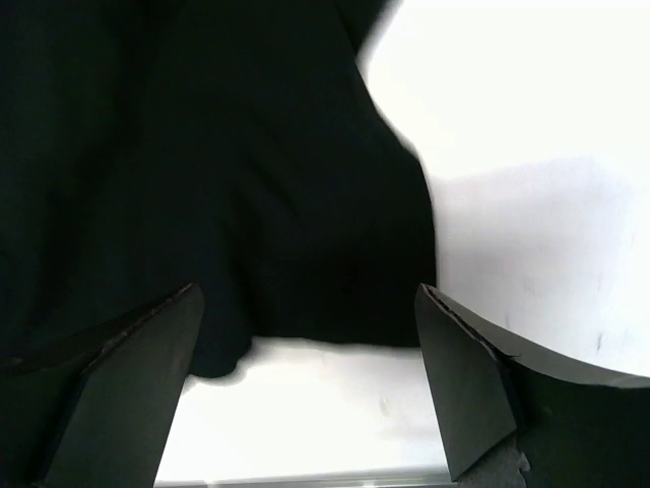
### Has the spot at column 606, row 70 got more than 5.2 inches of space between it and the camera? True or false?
true

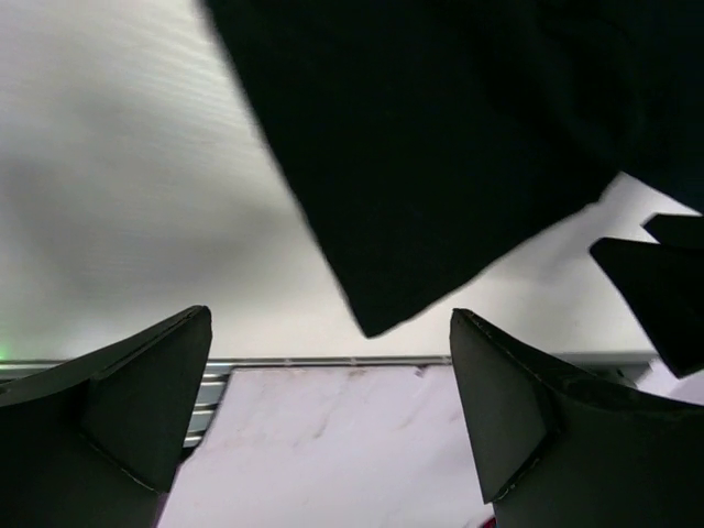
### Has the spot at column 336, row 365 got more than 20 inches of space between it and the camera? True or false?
false

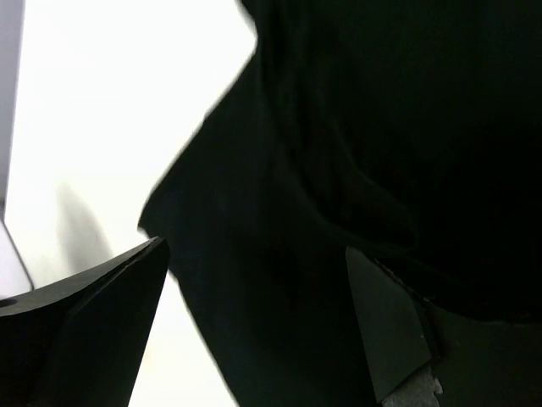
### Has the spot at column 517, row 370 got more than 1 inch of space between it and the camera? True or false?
true

